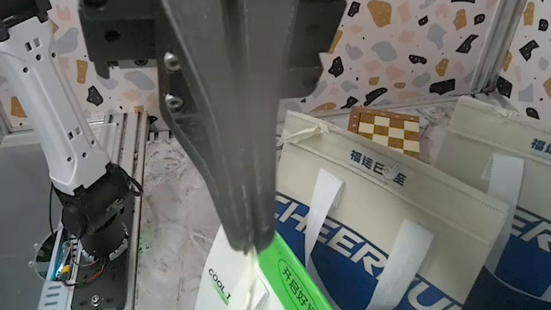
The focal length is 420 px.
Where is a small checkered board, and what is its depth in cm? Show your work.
Pixel: (390, 128)
Edges: (348, 125), (419, 137)
Apparent size = √((419 − 348)² + (137 − 125)²) = 72 px
Physical size ≈ 12.0 cm
Depth = focal length × physical size / apparent size = 420 × 12.0 / 72 = 70.0 cm
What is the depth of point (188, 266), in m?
0.596
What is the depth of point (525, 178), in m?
0.395
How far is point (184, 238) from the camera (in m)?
0.632
